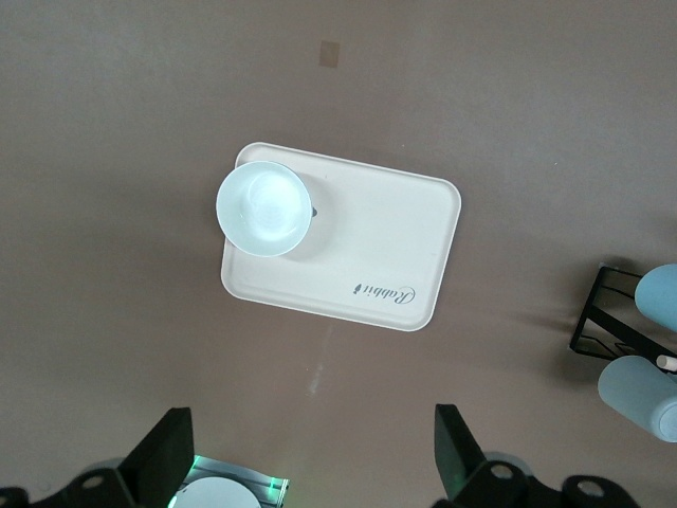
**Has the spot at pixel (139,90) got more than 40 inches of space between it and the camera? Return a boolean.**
False

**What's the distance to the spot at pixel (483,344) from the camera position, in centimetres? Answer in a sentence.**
The camera sees the spot at pixel (483,344) at a depth of 60.3 centimetres.

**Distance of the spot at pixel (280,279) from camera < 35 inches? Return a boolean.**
True

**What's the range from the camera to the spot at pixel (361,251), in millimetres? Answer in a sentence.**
Along the camera's viewing axis, the spot at pixel (361,251) is 573 millimetres out.

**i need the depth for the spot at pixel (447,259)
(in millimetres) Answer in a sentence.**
The range from the camera to the spot at pixel (447,259) is 574 millimetres.

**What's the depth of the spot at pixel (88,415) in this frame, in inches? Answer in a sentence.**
From where the picture was taken, the spot at pixel (88,415) is about 25.7 inches away.

